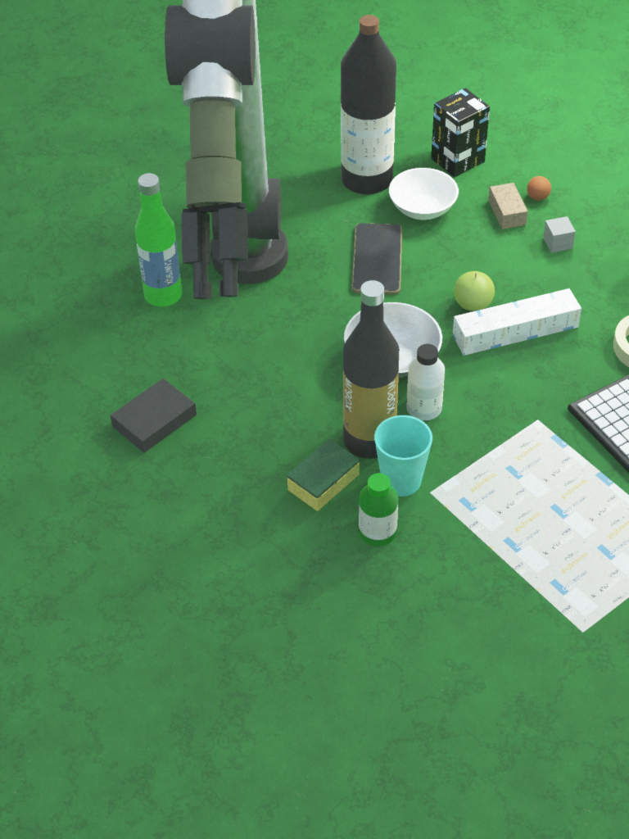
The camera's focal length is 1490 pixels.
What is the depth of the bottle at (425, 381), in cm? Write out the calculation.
Physical size ~ 5.0 cm
Edge pixels: (408, 381), (443, 383)
Apparent size = sqrt((443 - 408)**2 + (383 - 381)**2) = 35 px
Distance = focal length * physical size / apparent size = 1490 * 5.0 / 35 = 212.9 cm
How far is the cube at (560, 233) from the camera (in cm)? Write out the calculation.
Physical size ~ 5.4 cm
Edge pixels: (543, 237), (575, 231)
Apparent size = sqrt((575 - 543)**2 + (237 - 231)**2) = 33 px
Distance = focal length * physical size / apparent size = 1490 * 5.4 / 33 = 243.8 cm
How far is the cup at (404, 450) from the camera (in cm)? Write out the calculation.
Physical size ~ 11.1 cm
Edge pixels: (399, 415), (412, 493)
Apparent size = sqrt((412 - 399)**2 + (493 - 415)**2) = 79 px
Distance = focal length * physical size / apparent size = 1490 * 11.1 / 79 = 209.4 cm
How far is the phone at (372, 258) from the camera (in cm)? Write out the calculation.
Physical size ~ 7.6 cm
Edge pixels: (353, 258), (401, 259)
Apparent size = sqrt((401 - 353)**2 + (259 - 258)**2) = 48 px
Distance = focal length * physical size / apparent size = 1490 * 7.6 / 48 = 235.9 cm
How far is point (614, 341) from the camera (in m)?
2.246
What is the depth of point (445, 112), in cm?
244.7
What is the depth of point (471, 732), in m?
1.838
